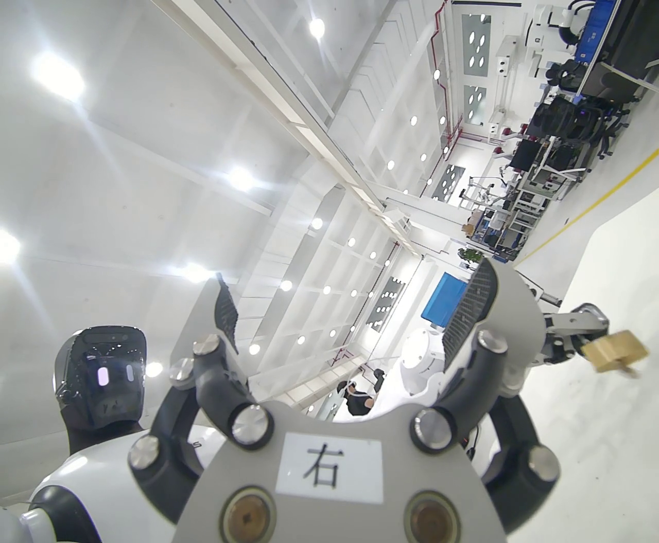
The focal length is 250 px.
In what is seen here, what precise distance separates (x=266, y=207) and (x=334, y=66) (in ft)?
9.701

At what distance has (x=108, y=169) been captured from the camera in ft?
10.051

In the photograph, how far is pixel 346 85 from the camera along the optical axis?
15.756ft

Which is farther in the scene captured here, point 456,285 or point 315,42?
point 315,42

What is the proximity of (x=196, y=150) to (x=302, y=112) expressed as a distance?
1779 mm

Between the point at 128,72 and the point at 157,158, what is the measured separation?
1.081m

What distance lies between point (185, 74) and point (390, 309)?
6888 millimetres

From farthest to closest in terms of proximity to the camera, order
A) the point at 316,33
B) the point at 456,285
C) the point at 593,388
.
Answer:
the point at 316,33
the point at 456,285
the point at 593,388

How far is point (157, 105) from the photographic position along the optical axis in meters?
3.178

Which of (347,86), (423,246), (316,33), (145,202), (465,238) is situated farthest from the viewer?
(423,246)

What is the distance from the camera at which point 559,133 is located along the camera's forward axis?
3241mm

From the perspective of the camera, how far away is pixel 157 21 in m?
2.734

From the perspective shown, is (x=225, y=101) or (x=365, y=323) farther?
(x=365, y=323)

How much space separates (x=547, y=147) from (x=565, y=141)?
0.334m

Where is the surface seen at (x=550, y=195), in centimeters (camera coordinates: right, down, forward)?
(399.1, -109.5, 441.8)

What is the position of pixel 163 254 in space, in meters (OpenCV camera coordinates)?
(-2.859, -0.005, 3.982)

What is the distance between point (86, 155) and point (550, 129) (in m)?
6.223

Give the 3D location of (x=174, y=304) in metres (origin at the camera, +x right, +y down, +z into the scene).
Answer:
(-2.939, 0.904, 4.369)

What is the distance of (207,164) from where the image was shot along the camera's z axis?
3.942 metres

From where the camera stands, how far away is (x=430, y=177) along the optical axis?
7567mm

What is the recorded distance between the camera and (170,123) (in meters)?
3.380

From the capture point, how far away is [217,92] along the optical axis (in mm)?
3621
